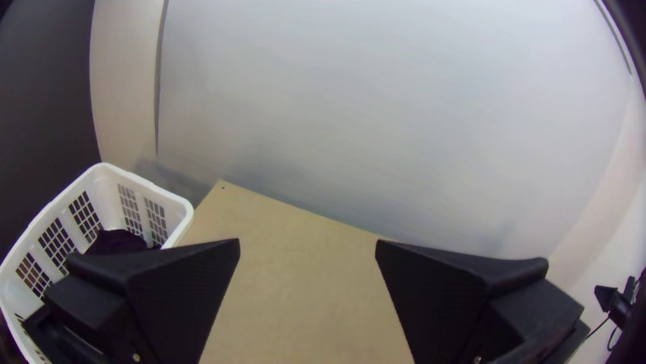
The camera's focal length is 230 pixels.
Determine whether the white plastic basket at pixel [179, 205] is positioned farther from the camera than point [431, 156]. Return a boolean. False
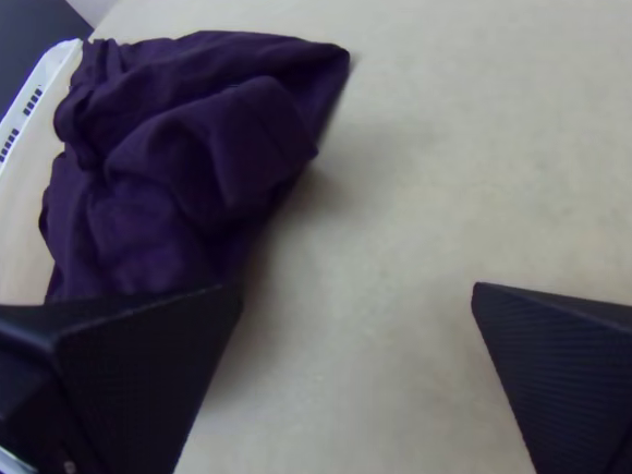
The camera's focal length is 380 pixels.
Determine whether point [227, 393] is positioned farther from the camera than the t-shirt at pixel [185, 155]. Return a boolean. True
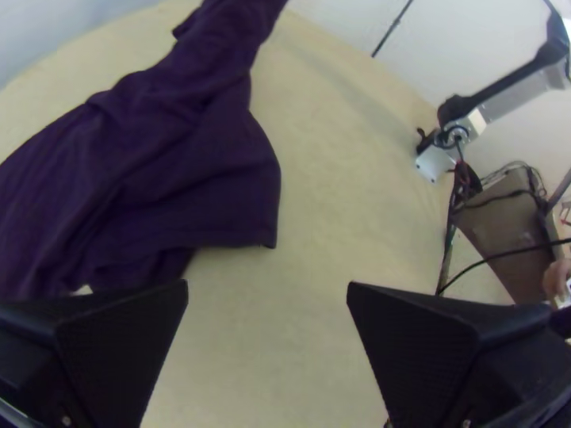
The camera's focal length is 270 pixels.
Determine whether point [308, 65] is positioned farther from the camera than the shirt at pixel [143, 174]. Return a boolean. True
